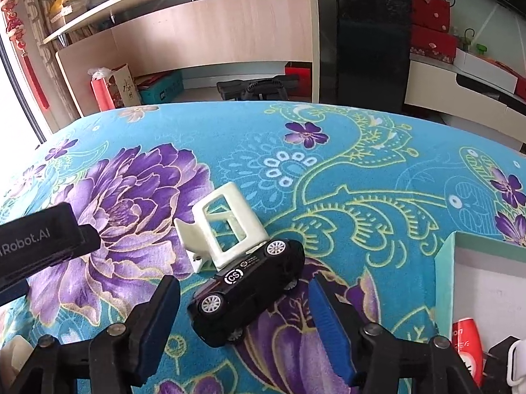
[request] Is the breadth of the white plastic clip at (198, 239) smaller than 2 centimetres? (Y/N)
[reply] N
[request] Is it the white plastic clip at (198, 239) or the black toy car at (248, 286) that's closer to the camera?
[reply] black toy car
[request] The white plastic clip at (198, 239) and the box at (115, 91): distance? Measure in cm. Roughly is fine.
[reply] 129
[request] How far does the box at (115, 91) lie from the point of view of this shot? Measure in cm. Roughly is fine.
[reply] 107
